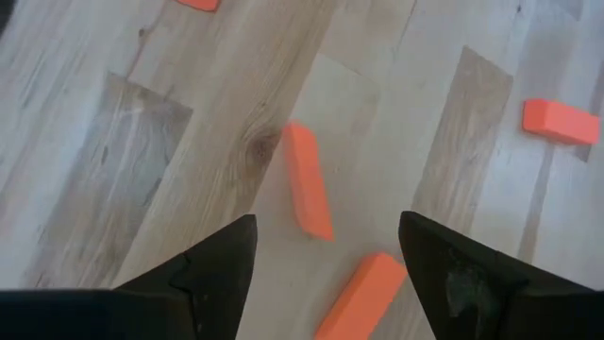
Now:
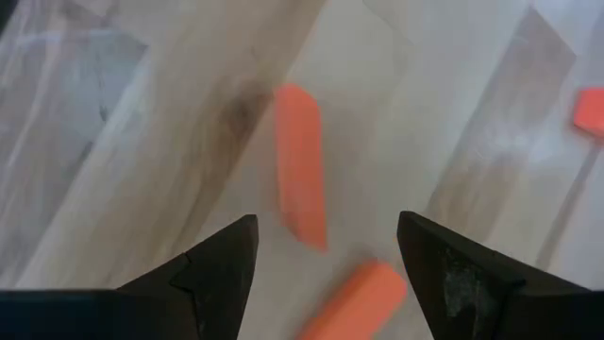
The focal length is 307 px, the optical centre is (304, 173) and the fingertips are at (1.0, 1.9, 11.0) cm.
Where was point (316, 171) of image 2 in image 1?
[319, 182]
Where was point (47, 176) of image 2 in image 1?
[132, 205]
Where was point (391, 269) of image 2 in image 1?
[390, 257]
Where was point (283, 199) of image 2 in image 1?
[297, 206]
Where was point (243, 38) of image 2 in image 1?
[257, 96]
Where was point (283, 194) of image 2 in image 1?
[296, 202]
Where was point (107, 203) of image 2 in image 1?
[171, 221]
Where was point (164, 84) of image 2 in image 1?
[205, 134]
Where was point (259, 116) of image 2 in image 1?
[273, 149]
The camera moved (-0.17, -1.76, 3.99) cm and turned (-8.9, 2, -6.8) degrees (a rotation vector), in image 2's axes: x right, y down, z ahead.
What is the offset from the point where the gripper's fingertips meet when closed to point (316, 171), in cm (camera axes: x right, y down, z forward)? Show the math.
Match in image 1: (319, 182)
Lens distortion: small
Corrected for the turn = (319, 182) rotated by (8.9, -2, 6.8) degrees = (310, 135)
Disparity in y = 135 - 171 = -36 px
Pixels from centre = 135 - 173 = -38 px
Depth = (focal length * move down - pixels from centre * move ahead) / disparity = (307 * (-1.76) - (-38) * 3.99) / (-36) = (-540.32 - (-151.62)) / (-36) = -388.7 / (-36) = 10.8 cm
Right of the camera = (x - centre x) * depth / focal length = (316 - 304) * 10.8 / 307 = 0.4 cm
Down from the camera = (y - centre y) * depth / focal length = (171 - 173) * 10.8 / 307 = -0.1 cm
From the fingertips = (right, down, depth) - fingertips = (0.4, -0.1, 10.8) - (1.0, 1.9, 11.0) = (-0.6, -2.0, -0.2) cm
If I closed now, would that point be between the fingertips? no
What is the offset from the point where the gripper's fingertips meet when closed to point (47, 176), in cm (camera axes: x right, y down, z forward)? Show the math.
Match in image 1: (132, 205)
Lens distortion: small
Corrected for the turn = (132, 205) rotated by (8.9, -2, 6.8) degrees = (118, 136)
Disparity in x = 118 - 47 = 71 px
Pixels from centre = 118 - 304 = -186 px
Depth = (focal length * move right - pixels from centre * move ahead) / disparity = (307 * (-0.17) - (-186) * 3.99) / 71 = (-52.19 - (-742.14)) / 71 = 689.95 / 71 = 9.7 cm
Right of the camera = (x - centre x) * depth / focal length = (47 - 304) * 9.7 / 307 = -8.1 cm
Down from the camera = (y - centre y) * depth / focal length = (176 - 173) * 9.7 / 307 = 0.1 cm
From the fingertips = (right, down, depth) - fingertips = (-8.1, 0.1, 9.7) - (1.0, 1.9, 11.0) = (-9.1, -1.8, -1.3) cm
If I closed now, would that point be between the fingertips? no
